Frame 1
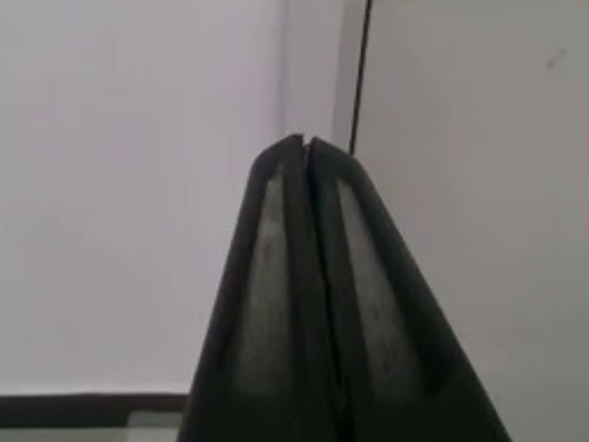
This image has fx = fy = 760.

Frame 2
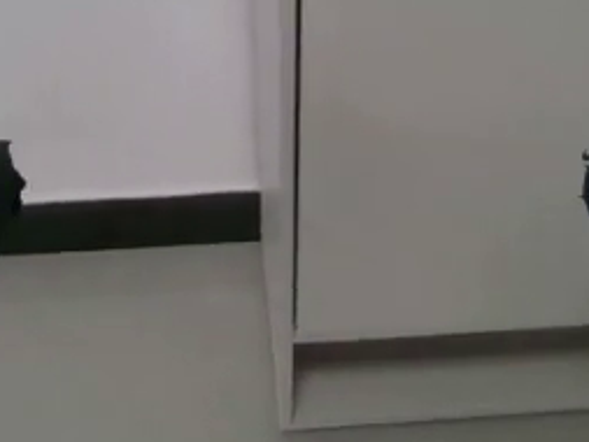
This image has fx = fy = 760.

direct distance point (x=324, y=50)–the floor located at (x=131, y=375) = 487 mm
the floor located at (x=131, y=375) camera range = 839 mm
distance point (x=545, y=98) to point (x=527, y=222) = 119 mm
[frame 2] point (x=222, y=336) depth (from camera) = 875 mm
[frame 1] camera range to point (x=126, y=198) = 813 mm
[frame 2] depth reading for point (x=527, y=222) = 635 mm
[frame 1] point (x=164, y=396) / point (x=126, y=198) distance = 358 mm
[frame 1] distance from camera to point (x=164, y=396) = 1050 mm
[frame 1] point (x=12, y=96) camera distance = 718 mm
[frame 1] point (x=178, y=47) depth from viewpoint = 699 mm
